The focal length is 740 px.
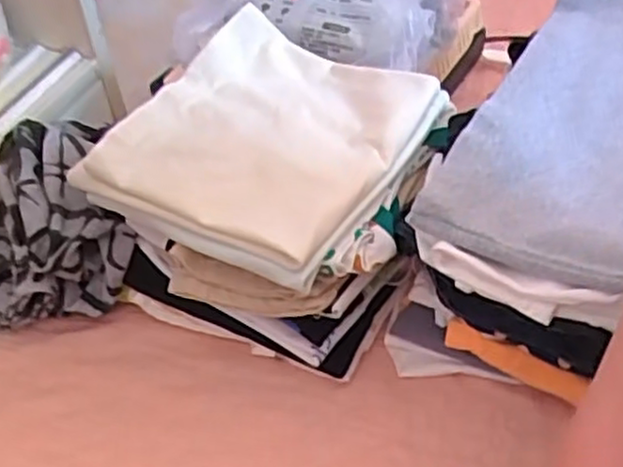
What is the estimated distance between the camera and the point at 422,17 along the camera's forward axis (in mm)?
597

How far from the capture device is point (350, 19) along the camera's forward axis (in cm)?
67.9

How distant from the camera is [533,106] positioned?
0.530 meters

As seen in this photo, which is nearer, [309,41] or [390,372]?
[390,372]

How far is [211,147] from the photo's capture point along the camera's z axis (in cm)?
50.7

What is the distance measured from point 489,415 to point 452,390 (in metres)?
0.030

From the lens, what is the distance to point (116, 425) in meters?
0.519

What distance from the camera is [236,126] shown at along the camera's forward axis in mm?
523

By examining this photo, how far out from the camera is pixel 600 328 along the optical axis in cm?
42.8

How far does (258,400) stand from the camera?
52.7cm

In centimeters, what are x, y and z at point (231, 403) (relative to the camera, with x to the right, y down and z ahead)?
(-5.7, 12.2, 52.6)

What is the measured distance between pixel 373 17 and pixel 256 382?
0.338 metres

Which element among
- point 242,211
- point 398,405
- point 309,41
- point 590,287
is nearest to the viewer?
point 590,287

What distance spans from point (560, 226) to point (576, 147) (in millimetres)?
91

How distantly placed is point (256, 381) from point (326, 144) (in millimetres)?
181

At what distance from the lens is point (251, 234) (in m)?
0.458

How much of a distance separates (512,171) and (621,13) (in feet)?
0.692

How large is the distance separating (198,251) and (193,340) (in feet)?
0.359

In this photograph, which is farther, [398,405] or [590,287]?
[398,405]

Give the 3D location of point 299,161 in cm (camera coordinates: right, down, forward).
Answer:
(-0.8, -4.9, 50.1)

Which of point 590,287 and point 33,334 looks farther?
point 33,334

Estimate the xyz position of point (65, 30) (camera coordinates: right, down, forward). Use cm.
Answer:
(-22.0, -18.1, 65.6)

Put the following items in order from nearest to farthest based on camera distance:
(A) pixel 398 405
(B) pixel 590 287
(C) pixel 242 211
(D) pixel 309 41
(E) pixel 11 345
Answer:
(B) pixel 590 287
(C) pixel 242 211
(A) pixel 398 405
(E) pixel 11 345
(D) pixel 309 41
